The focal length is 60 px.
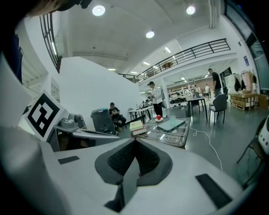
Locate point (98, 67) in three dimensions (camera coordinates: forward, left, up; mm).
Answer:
(2295, 1620, 1748)

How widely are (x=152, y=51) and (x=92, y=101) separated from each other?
5.712 m

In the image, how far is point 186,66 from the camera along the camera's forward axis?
9.201 feet

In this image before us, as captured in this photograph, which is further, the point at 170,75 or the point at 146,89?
the point at 146,89

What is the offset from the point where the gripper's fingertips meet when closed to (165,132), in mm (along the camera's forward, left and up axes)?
(501, -325, -214)

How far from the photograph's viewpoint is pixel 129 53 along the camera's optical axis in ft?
15.281

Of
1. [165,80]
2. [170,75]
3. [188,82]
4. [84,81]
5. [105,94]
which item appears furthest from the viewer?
[165,80]

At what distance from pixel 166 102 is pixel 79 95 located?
16.209 ft

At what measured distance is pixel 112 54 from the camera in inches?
171.88

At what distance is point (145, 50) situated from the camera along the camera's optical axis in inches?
163.67

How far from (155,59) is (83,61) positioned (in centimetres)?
602.6

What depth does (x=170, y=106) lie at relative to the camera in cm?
431.9

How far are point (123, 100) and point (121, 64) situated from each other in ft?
16.851

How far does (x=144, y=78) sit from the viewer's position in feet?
18.298

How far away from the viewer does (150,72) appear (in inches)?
196.19

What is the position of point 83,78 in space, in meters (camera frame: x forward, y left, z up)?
(1.848, 1.919, 1.035)

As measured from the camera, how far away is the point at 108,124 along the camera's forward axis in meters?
1.845

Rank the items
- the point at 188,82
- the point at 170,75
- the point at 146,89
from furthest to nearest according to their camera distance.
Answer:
the point at 146,89 > the point at 170,75 > the point at 188,82

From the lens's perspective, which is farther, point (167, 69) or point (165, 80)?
point (165, 80)

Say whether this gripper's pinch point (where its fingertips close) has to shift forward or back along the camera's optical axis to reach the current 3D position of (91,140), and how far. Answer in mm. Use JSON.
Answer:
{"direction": "back", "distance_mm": 20}

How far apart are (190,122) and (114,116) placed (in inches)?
110.01

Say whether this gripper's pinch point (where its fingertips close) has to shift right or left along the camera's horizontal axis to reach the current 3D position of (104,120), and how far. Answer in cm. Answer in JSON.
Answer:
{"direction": "left", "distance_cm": 91.1}

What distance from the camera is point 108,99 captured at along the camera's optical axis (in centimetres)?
259.2

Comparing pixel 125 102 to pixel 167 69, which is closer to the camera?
pixel 125 102

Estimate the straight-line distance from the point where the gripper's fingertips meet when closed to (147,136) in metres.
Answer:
0.610

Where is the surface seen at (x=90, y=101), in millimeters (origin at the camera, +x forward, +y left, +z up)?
(2021, 1624, 194)

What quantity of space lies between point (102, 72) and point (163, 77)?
155.32 inches
